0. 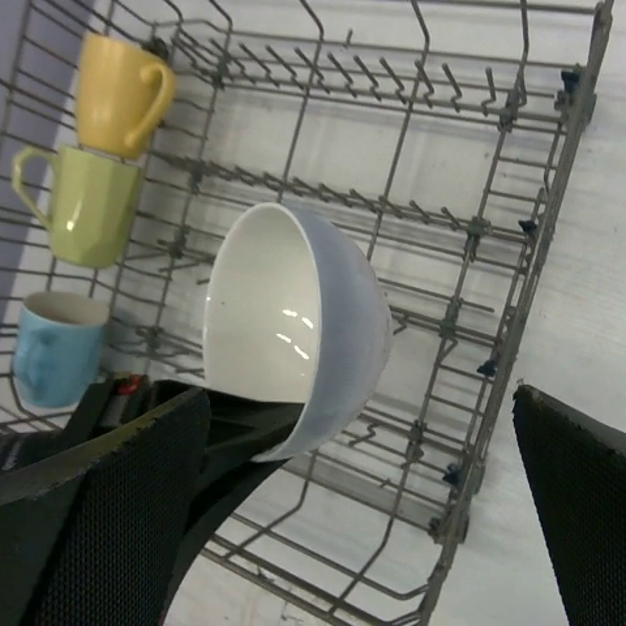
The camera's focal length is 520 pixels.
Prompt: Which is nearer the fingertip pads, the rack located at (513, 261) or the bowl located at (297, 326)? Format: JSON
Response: {"answer": "bowl"}

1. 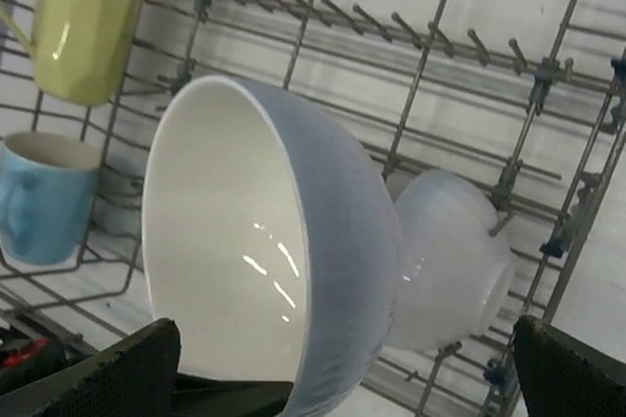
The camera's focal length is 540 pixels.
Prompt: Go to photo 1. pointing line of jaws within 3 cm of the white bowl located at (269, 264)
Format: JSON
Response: {"answer": false}

